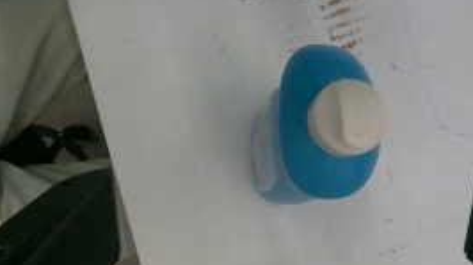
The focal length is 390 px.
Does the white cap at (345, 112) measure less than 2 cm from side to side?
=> nope
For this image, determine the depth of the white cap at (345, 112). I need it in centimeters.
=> 15.4 cm
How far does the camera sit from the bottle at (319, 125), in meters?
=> 0.163 m
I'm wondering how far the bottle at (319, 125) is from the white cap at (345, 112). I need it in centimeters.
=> 1.3 cm
